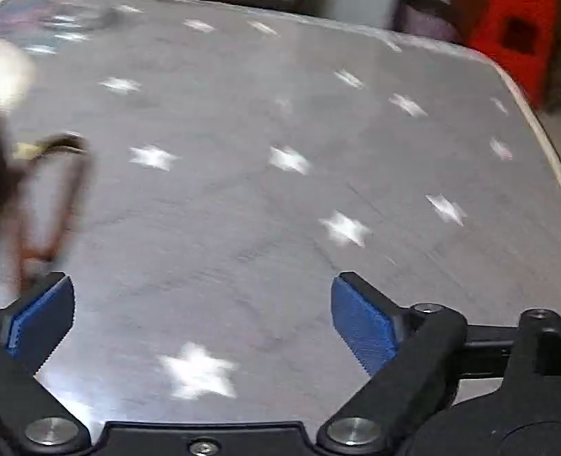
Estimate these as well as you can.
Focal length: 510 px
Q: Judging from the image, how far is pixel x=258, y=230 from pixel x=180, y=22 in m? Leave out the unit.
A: 0.312
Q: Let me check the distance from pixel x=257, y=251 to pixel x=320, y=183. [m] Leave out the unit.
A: 0.075
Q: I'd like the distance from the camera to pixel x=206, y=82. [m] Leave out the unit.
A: 0.398
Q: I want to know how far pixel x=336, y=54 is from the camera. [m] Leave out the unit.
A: 0.485
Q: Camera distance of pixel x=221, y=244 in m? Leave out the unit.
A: 0.267
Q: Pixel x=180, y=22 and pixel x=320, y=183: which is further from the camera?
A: pixel x=180, y=22
